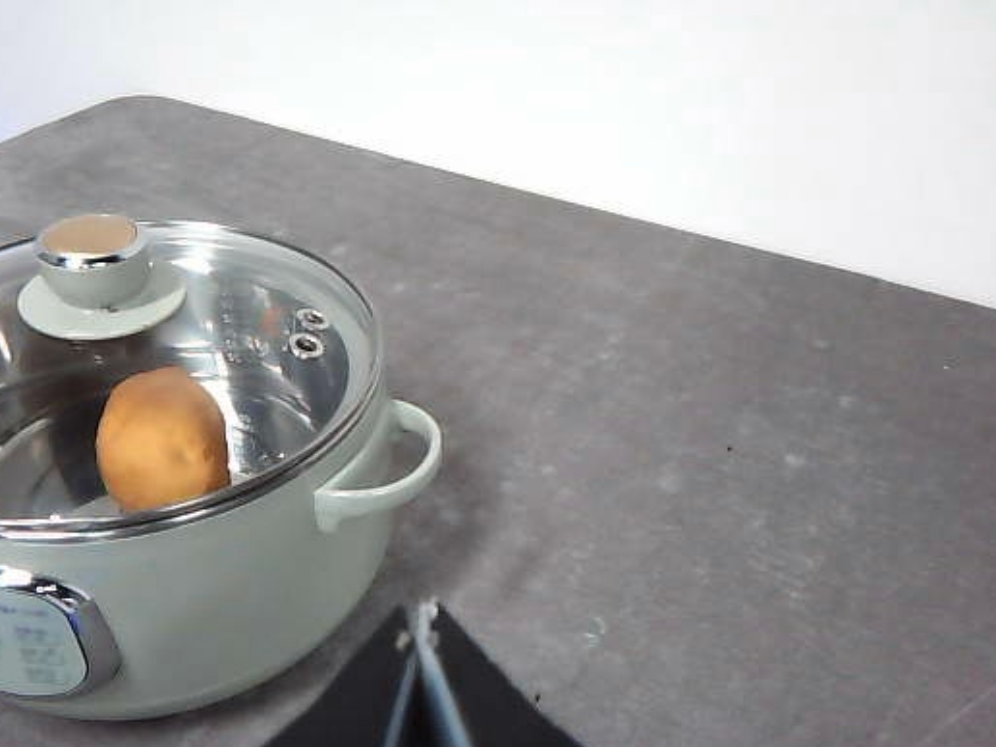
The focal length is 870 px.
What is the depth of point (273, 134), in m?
0.959
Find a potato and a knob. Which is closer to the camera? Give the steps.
Potato: at (163, 441), depth: about 40.7 cm
Knob: at (91, 257), depth: about 35.7 cm
Depths: 35.7 < 40.7
Closer: knob
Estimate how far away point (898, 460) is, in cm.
56.1
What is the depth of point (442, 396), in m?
0.606
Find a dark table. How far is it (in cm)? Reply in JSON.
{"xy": [713, 466], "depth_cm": 55.4}
